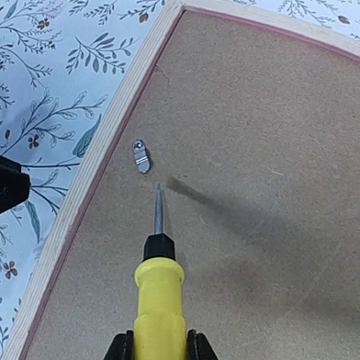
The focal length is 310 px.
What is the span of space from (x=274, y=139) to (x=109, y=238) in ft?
0.379

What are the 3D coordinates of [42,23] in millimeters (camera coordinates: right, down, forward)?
(-132, -155, 261)

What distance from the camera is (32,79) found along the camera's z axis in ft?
0.804

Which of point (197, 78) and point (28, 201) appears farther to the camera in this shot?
point (28, 201)

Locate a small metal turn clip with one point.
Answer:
(143, 157)

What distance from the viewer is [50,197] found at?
0.705 ft

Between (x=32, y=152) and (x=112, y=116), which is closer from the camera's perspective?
(x=112, y=116)

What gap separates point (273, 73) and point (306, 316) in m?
0.147

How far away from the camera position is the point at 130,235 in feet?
0.603

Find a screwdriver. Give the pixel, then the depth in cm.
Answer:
[157, 290], 10.1 cm

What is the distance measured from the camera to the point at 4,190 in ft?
0.535

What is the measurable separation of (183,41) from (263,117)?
0.079 metres

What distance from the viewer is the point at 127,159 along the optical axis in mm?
195

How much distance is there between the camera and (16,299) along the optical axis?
20.3 cm

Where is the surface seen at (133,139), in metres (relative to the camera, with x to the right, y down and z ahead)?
(-0.029, -0.026, 0.197)

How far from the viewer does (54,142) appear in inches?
8.84

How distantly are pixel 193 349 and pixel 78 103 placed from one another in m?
0.202

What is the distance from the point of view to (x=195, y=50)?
0.663ft

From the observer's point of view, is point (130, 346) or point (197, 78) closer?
point (130, 346)
